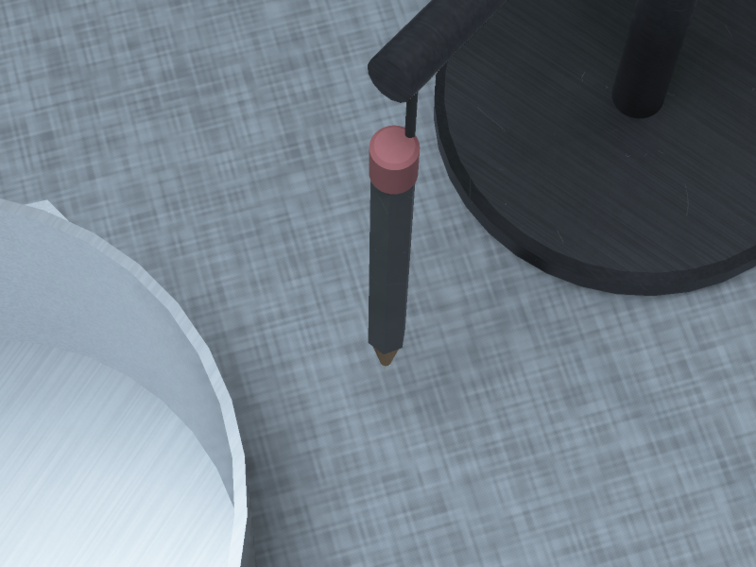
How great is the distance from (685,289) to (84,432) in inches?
7.45

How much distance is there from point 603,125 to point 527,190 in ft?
0.112

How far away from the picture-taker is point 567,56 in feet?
1.810

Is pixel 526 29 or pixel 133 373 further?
pixel 526 29

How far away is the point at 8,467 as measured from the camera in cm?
50.5

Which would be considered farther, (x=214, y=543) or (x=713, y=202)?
(x=713, y=202)

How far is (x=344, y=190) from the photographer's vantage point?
54.7 cm

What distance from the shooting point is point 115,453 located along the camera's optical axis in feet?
1.662

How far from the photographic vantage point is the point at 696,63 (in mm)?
551

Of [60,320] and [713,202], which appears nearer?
[60,320]

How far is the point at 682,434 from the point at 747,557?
0.041 meters

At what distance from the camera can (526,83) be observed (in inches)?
21.55

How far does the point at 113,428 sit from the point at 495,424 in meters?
0.115

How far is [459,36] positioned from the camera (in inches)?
13.02

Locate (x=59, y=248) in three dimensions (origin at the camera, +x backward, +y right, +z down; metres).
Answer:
(-0.448, -0.084, -0.009)

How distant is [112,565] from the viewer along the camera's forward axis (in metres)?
0.493

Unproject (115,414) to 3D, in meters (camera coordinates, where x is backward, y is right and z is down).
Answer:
(-0.512, -0.079, 0.039)
